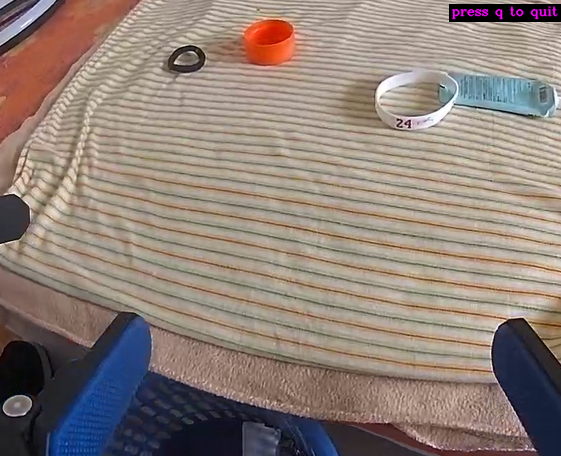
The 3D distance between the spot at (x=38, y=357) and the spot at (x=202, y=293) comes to 45.6 centimetres.
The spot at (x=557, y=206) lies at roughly 24.6 centimetres from the camera.
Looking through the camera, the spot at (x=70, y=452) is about 7.0 centimetres away.
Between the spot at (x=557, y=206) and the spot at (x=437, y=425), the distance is 16.3 centimetres.
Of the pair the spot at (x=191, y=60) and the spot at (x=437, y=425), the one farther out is the spot at (x=191, y=60).
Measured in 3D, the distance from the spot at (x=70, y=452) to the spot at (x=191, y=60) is 38.3 centimetres.
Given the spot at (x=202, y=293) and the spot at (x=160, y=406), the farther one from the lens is the spot at (x=160, y=406).
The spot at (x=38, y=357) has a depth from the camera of 55.0 centimetres.
